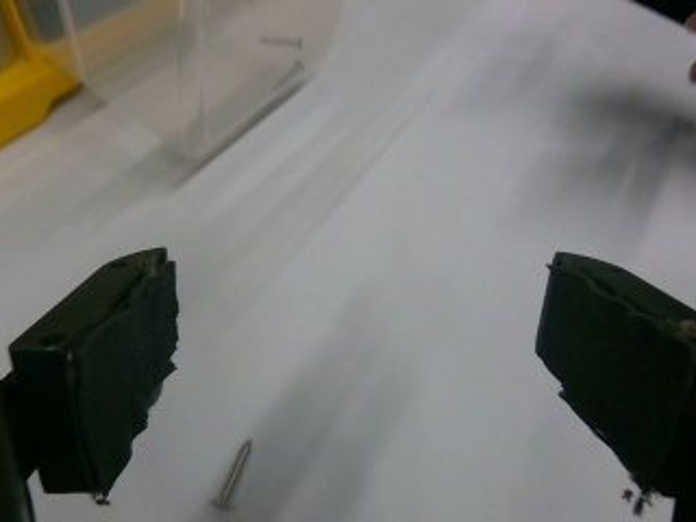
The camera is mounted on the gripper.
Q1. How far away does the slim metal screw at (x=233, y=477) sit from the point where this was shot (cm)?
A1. Looks like 16.2 centimetres.

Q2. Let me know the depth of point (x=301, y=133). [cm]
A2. Approximately 25.9 centimetres.

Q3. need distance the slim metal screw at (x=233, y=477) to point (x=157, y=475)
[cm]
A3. That's roughly 2.6 centimetres.

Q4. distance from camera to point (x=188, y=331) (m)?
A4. That's 0.185 metres.

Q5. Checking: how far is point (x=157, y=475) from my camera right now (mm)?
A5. Around 157 millimetres.

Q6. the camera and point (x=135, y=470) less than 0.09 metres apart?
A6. no

